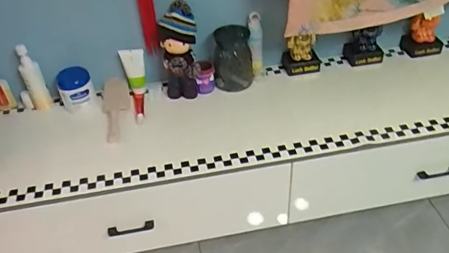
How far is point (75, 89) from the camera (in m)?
1.143
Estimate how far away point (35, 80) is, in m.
1.134
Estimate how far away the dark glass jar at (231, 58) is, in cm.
125.5
